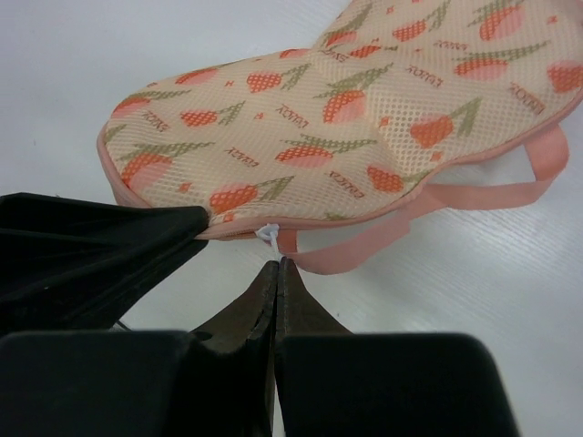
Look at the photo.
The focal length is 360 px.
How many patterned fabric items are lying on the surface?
One
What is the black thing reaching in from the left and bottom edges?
A robot gripper
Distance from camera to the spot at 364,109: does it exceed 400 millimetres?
no
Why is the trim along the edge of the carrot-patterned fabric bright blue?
The trim isn't blue; it's a dusty pink.
